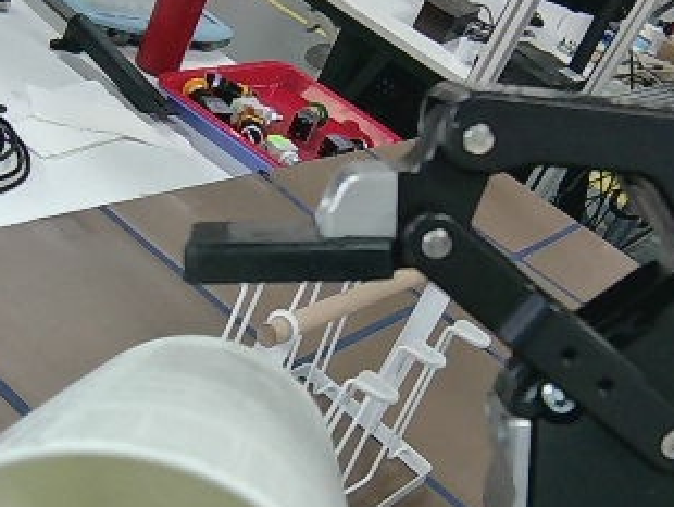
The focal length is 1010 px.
(1) Which sits closer to the camera, point [264, 190] or point [653, 373], in this frame?
Solution: Point [653, 373].
(2) please estimate depth for point [151, 377]
Give it in centimetres.
Solution: 17.4 cm.
(3) From where this photo was taken, how far away is point [531, 118] in centimetres?
Solution: 17.2 cm.
(4) How far does the camera sit from point [614, 444] in centimetres?
Solution: 18.8 cm.
(5) How far away does point [194, 401] sit from the point where this was shot in centimetres?
Solution: 16.5 cm.
